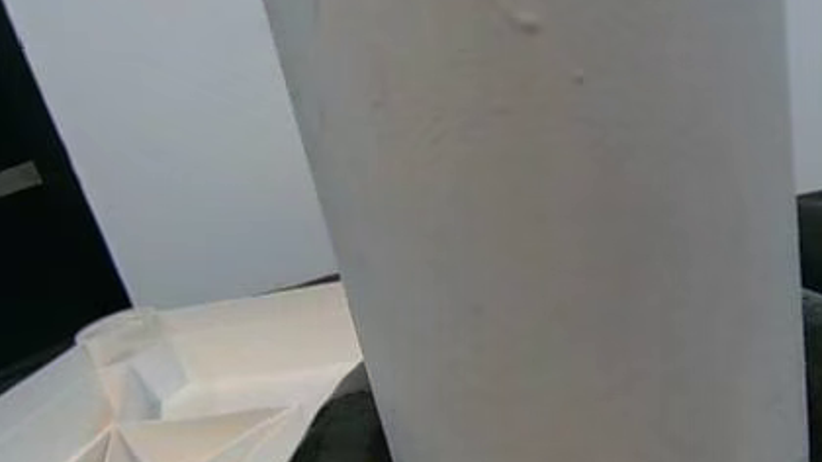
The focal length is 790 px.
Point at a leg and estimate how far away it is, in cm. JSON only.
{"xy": [558, 247], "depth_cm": 5.5}
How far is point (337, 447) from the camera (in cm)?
6.5
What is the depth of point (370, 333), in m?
0.062
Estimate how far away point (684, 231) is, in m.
0.055
